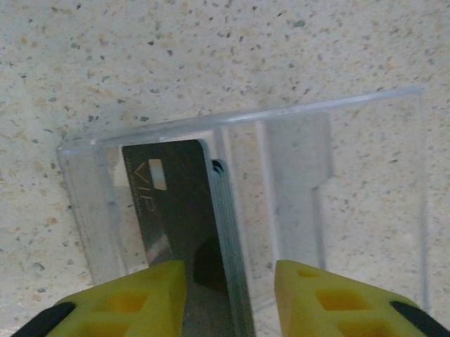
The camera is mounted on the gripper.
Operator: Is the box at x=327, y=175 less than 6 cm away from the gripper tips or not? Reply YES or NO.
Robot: NO.
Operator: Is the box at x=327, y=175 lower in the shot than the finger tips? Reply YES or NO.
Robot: NO.
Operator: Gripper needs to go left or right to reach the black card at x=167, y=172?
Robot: Left, as far as I can tell.
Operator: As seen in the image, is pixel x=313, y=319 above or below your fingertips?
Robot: In the image, pixel x=313, y=319 is below the fingertips.
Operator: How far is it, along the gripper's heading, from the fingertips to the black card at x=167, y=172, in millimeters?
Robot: 8 mm along the approach axis.
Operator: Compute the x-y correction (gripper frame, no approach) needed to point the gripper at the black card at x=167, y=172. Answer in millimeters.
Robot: You'd move 19 mm to the left and 34 mm up.
